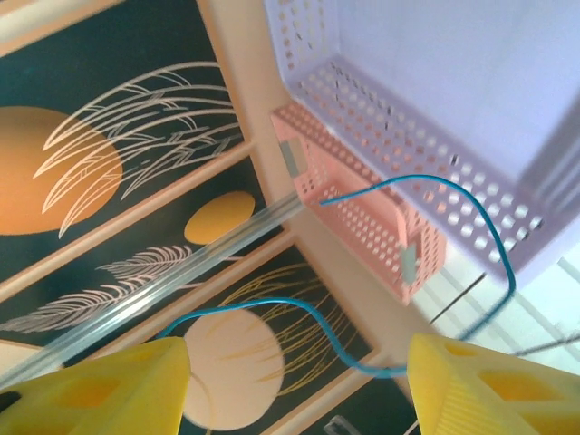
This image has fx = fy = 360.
**How much distance lies between the point at x=431, y=37 and the point at x=449, y=142, point to point, in mm?**
roughly 95 millimeters

**How far does the camera sit from the point at x=380, y=309, in mm?**
roughly 797 millimeters

**How far is the point at x=446, y=234 from where the picture was taken, in mm?**
roughly 300 millimeters

**Which object, the point at x=449, y=142 or the point at x=65, y=378, has more distance to the camera?**
the point at x=449, y=142

**what depth is the point at x=431, y=37 at
I need it in mm.**
roughly 300 millimeters

